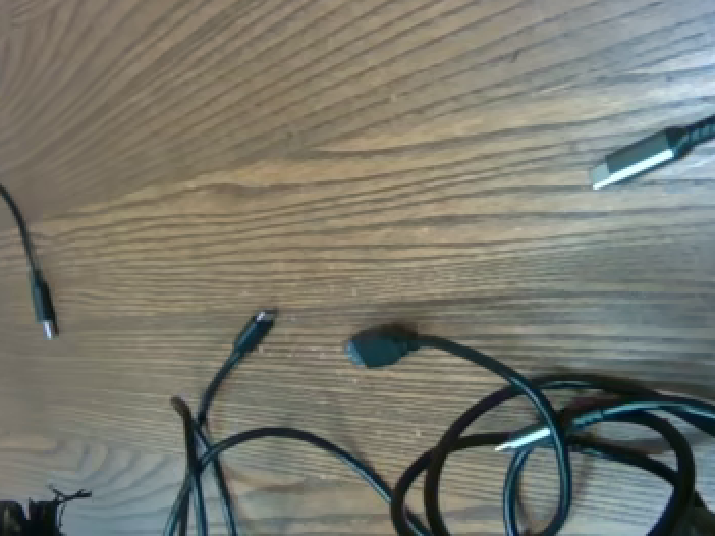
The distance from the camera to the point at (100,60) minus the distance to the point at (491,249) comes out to 5.0 in.
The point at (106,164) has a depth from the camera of 15.8 in.
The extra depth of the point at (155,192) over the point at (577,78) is 5.8 in.
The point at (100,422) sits 17.9 in from the camera.
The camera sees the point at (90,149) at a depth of 16.1 in.
